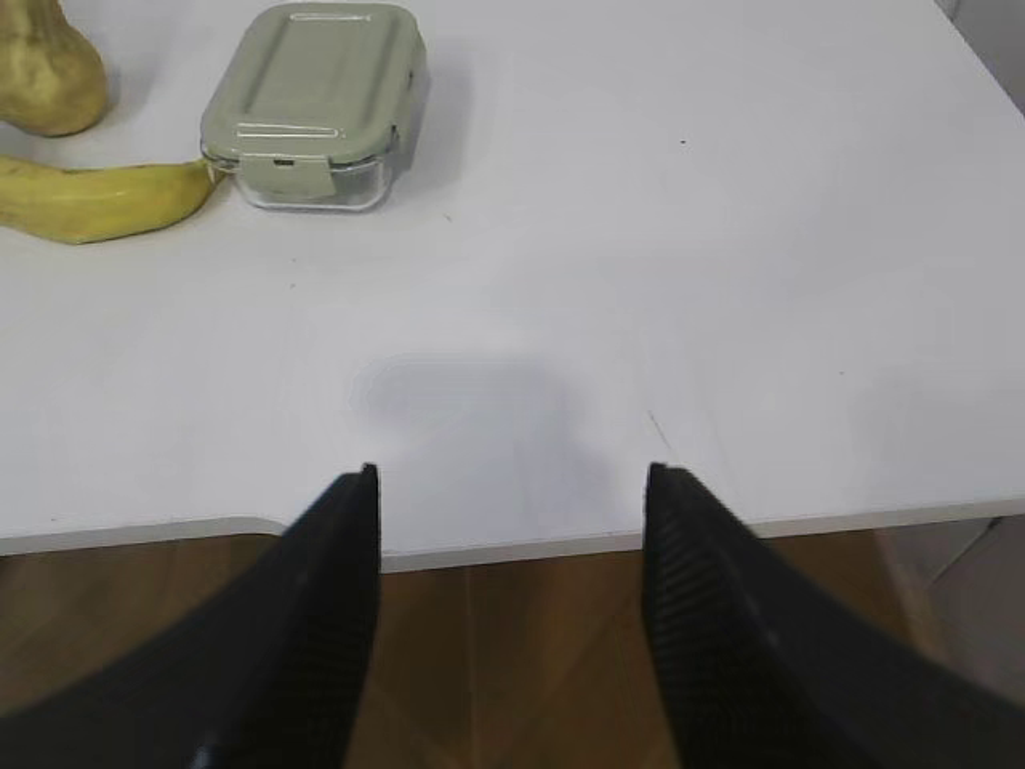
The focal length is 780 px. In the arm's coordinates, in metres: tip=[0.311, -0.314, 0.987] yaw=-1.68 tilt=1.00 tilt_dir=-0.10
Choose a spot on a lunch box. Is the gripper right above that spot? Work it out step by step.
Lunch box: pixel (313, 100)
Spot straight below the gripper: (511, 727)
Error right in the image ≈ -0.100 m
Error up in the image ≈ 0.300 m
Image right, in the arm's axes = (cos(yaw), sin(yaw)) = (cos(-1.68), sin(-1.68)) = (-0.109, -0.994)
Image up, in the arm's axes = (-sin(yaw), cos(yaw)) = (0.994, -0.109)
Move = error right × image right + error up × image up = -0.100 × (-0.109, -0.994) + 0.300 × (0.994, -0.109) = (0.309, 0.067) m
New position = tip + move = (0.311, -0.314) + (0.309, 0.067) = (0.620, -0.247) m
Length of the move = √(0.309² + 0.067²) = 0.316 m
Lined up (within 0.02 m)? 0.316 ≥ 0.02, so no
